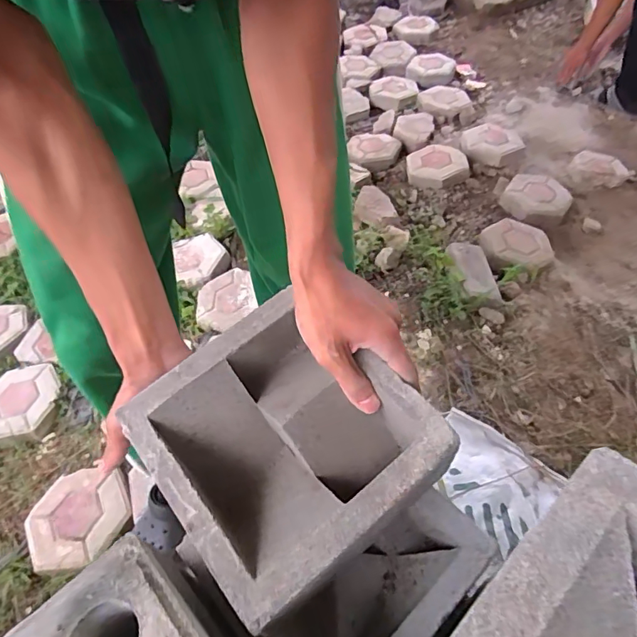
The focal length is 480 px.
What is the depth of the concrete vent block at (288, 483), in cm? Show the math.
Edge pixels: (217, 586), (422, 397)
True size ~ 23.0 cm
Apparent size = sqrt((422 - 217)**2 + (586 - 397)**2) = 279 px
Depth = focal length * true size / apparent size = 480 * 23.0 / 279 = 39.6 cm
